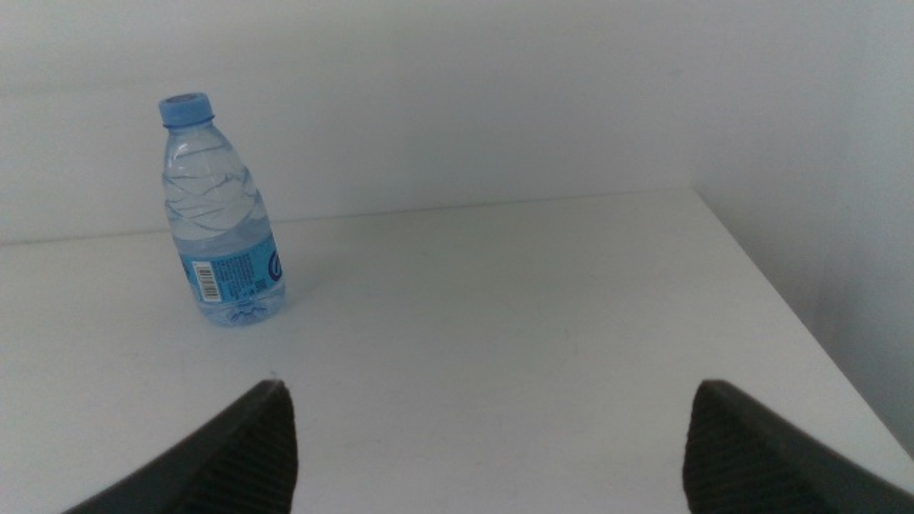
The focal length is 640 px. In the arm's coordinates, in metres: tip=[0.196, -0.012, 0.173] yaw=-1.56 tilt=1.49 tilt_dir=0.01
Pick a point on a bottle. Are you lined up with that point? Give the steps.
Bottle: at (214, 202)
Where the gripper would land if lowered straight down: below the image
Error right in the image: about -0.176 m
Error up in the image: about 0.319 m
Image right, in the arm's axes = (cos(yaw), sin(yaw)) = (cos(-1.56), sin(-1.56)) = (0.011, -1.000)
Image up, in the arm's axes = (-sin(yaw), cos(yaw)) = (1.000, 0.011)
Move = error right * image right + error up * image up = -0.176 * (0.011, -1.000) + 0.319 * (1.000, 0.011) = (0.317, 0.180) m
Target = tip + move = (0.196, -0.012) + (0.317, 0.180) = (0.513, 0.168) m
Distance to move = sqrt(0.317^2 + 0.180^2) = 0.365 m
Lined up (within 0.02 m)? 0.365 >= 0.02, so no
